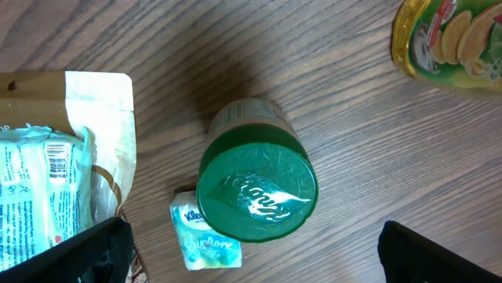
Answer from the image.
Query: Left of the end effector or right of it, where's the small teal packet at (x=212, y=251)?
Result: left
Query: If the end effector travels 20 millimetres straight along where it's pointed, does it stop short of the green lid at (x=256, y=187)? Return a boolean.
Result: true
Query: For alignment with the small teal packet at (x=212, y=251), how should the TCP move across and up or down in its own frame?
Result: left: 0.035 metres, then down: 0.115 metres
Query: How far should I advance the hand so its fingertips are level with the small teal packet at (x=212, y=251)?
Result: 0.090 metres
